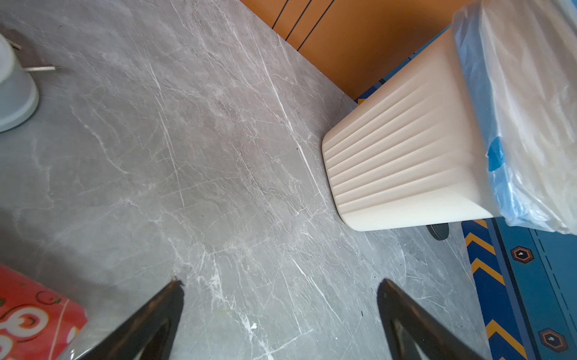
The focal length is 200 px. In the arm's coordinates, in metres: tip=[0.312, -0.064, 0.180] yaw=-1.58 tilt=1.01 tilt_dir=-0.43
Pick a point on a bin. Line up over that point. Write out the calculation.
Bin: pixel (400, 149)
Going straight down, the gripper lands at: (195, 282)
Error right in the picture: about 0.201 m
Error up in the picture: about 0.147 m
Picture right, in the arm's axes = (cos(yaw), sin(yaw)) = (cos(-1.58), sin(-1.58)) = (-0.009, -1.000)
Picture up, in the arm's axes = (-sin(yaw), cos(yaw)) = (1.000, -0.009)
Move = error right * picture right + error up * picture up = 0.201 * (-0.009, -1.000) + 0.147 * (1.000, -0.009) = (0.145, -0.202) m
New position = tip + move = (0.312, -0.064) + (0.145, -0.202) = (0.457, -0.266) m
Distance to move = sqrt(0.145^2 + (-0.202)^2) = 0.249 m
Lined up already (within 0.02 m)? 0.249 >= 0.02, so no
